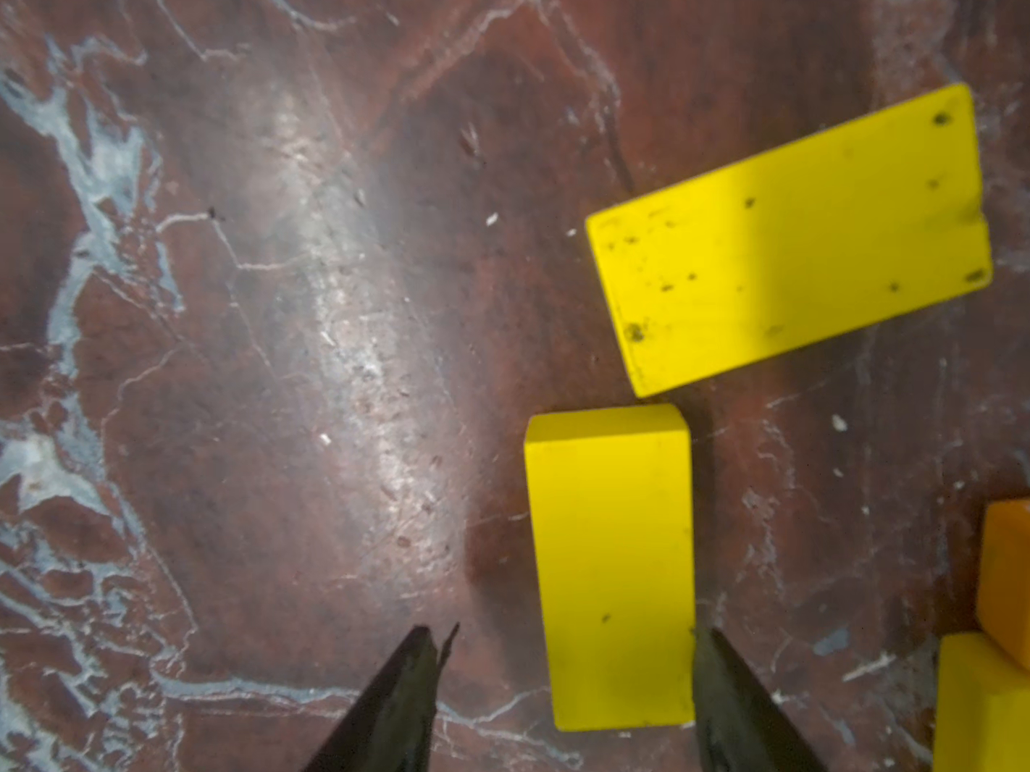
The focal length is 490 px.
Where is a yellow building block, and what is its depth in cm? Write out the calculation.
Pixel: (830, 235)
Endpoints: (607, 304), (980, 182)
Size in pixels = √((980 - 607)² + (304 - 182)²) = 392 px
True size ≈ 6.1 cm
Distance from the camera = focal length · true size / size in pixels = 490 · 6.1 / 392 = 7.6 cm
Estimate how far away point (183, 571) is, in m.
0.113
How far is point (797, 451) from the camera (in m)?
0.102
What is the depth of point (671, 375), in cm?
8.4
